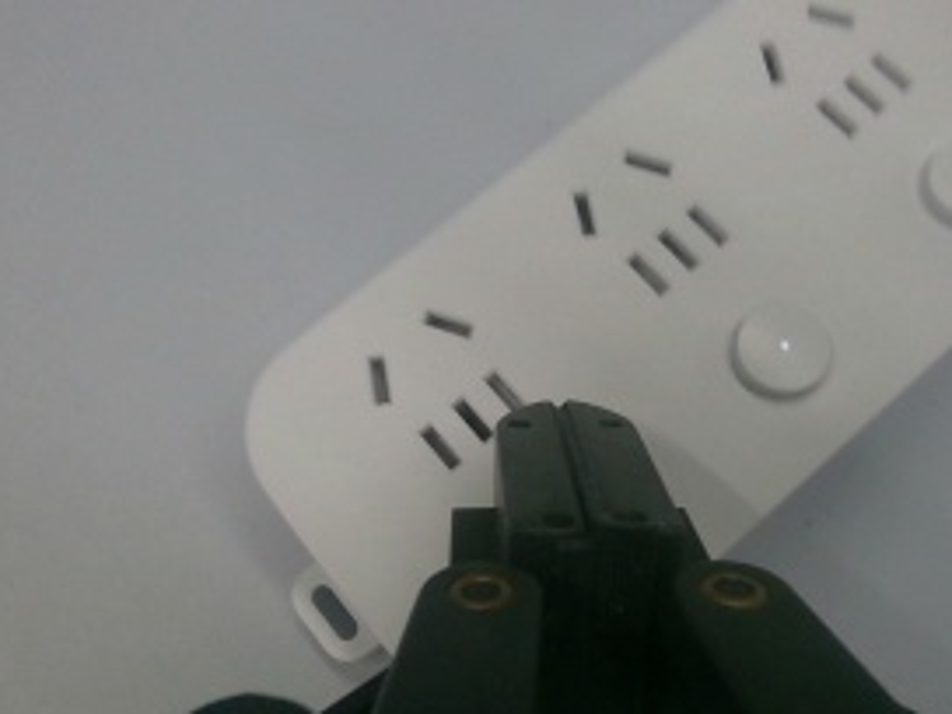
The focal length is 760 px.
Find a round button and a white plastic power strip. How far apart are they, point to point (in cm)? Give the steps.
Round button: pixel (782, 341), depth ≈ 11.3 cm
White plastic power strip: pixel (761, 236), depth ≈ 11.8 cm
Offset across the image ≈ 1.7 cm
Depth offset = 11.8 − 11.3 = 0.5 cm
Total distance = √(offset across the image² + depth offset²) = √(1.7² + 0.5²) = 1.8 cm
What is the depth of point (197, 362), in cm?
15.2
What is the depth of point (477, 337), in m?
0.117
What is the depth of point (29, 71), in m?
0.169
